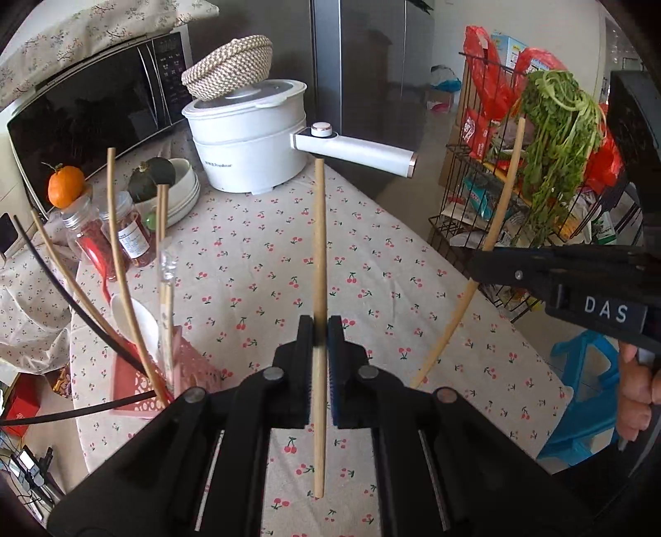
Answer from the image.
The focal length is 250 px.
- I want the one farther from the camera, the spot at (296, 184) or the spot at (457, 86).
- The spot at (457, 86)
- For this image, is the spot at (460, 290) less than 20 centimeters away from the camera? Answer yes or no.
- No
- From the camera, how far is the spot at (257, 267) in centimetres?
- Approximately 34.2 centimeters
- What distance is the spot at (421, 444) from the camera at in centimetres?
- Approximately 4.6 centimeters
- In this picture, how far from the camera is the spot at (474, 115) in centimetres?
- Approximately 31.8 centimeters
- distance from camera to the spot at (450, 74) in centimetres?
- Approximately 170.8 centimeters
- Please give distance of the spot at (457, 86) from the spot at (450, 74). In centimetres, please.
- Approximately 14.1 centimeters
- Please give distance of the spot at (421, 444) from the spot at (474, 115). In centimetres, please.
- Approximately 46.1 centimeters
